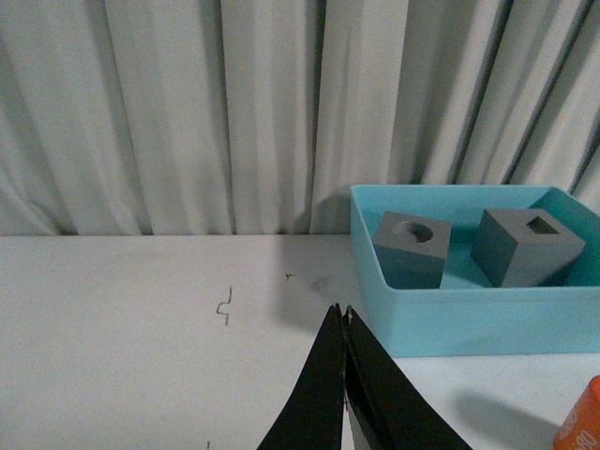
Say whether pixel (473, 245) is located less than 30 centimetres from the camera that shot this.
no
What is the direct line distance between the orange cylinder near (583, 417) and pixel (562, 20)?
43.7 centimetres
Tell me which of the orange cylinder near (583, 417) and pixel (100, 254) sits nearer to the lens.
the orange cylinder near (583, 417)
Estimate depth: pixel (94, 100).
47.2 centimetres
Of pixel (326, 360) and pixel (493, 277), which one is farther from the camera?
pixel (493, 277)
